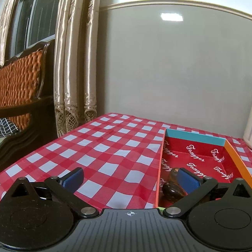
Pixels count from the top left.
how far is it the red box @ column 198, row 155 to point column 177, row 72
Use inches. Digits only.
13.8

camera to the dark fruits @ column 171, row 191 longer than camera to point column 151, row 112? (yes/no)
no

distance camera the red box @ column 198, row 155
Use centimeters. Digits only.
33.2

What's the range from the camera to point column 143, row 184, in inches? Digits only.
9.4

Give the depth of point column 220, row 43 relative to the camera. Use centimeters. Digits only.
41.1

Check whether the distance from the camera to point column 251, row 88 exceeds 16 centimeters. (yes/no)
yes

